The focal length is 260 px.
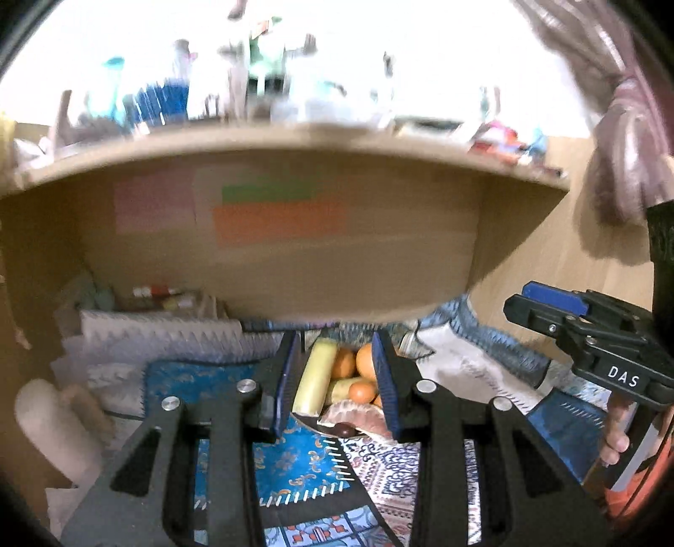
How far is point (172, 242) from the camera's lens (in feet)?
1.125

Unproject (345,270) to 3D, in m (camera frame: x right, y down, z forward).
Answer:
(0.015, -0.001, 0.455)

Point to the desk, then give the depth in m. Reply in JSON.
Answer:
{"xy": [274, 236], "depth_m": 0.395}

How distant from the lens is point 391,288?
498 millimetres

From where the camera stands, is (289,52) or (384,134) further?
(289,52)

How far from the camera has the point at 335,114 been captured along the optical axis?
0.497 ft

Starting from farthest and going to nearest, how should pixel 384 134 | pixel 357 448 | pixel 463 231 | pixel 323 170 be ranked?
pixel 463 231
pixel 323 170
pixel 357 448
pixel 384 134

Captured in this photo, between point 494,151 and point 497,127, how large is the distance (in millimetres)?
95

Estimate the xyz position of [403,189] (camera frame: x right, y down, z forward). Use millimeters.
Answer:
(117, -145, 432)

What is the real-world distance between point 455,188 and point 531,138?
0.195m

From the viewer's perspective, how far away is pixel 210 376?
29.5 centimetres

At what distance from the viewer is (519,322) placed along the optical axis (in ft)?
0.448

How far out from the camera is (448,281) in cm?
54.0

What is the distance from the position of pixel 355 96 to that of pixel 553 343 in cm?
51.8

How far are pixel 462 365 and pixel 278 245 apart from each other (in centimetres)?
38.9

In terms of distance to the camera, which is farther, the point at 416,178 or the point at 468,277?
the point at 468,277

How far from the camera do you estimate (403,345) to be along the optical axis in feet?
1.606

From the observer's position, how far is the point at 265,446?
0.851ft
